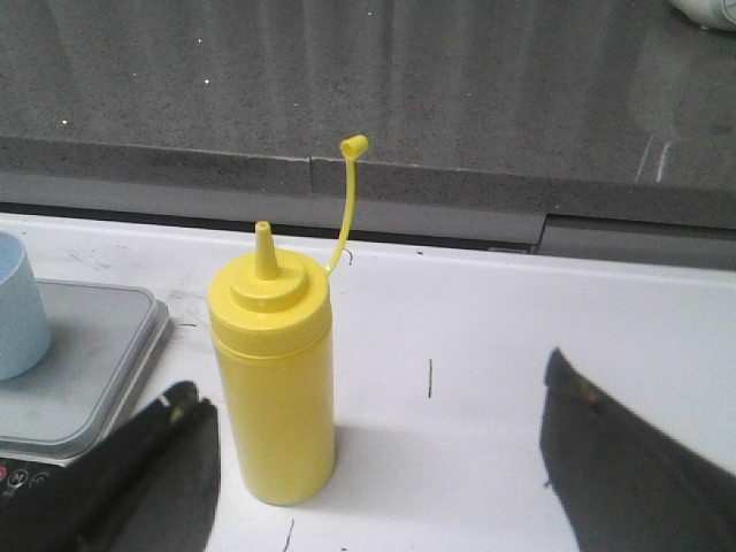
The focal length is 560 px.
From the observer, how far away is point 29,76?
0.633 m

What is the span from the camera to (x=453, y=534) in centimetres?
35.1

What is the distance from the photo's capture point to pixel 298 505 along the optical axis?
361 millimetres

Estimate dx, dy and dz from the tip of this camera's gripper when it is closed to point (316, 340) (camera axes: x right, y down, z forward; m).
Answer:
(-0.027, 0.007, 0.164)

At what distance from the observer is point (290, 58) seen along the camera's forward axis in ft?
2.278

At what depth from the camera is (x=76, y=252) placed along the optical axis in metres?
0.549

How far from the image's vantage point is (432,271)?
539 millimetres

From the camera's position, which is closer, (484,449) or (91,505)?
(91,505)

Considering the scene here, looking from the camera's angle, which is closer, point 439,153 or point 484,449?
point 484,449

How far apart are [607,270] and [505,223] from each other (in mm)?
106

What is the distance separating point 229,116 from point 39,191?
20.8cm

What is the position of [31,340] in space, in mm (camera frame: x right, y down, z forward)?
(-220, 52, 379)

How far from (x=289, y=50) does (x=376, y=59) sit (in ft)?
0.368

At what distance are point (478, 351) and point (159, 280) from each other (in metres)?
0.293

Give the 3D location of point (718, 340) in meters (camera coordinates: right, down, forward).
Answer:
(0.297, 0.065, 0.480)

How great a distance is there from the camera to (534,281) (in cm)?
53.2

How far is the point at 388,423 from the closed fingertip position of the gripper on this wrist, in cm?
30.5

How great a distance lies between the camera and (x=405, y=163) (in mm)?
508

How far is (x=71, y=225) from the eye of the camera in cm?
58.0

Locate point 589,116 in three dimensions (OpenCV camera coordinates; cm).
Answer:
(23.2, -15.1, 58.8)

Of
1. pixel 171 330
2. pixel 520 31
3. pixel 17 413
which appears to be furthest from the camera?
pixel 520 31

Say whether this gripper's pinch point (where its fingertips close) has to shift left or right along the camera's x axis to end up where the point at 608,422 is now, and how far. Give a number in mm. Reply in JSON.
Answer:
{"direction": "right", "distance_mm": 35}

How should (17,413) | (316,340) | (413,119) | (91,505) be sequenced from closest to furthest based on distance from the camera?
(91,505)
(316,340)
(17,413)
(413,119)

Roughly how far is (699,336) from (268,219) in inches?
15.96

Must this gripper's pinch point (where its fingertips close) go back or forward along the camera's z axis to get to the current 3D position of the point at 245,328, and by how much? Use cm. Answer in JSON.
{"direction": "forward", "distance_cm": 14.5}

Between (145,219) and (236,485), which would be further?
(145,219)

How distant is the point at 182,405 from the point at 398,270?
17.51 inches
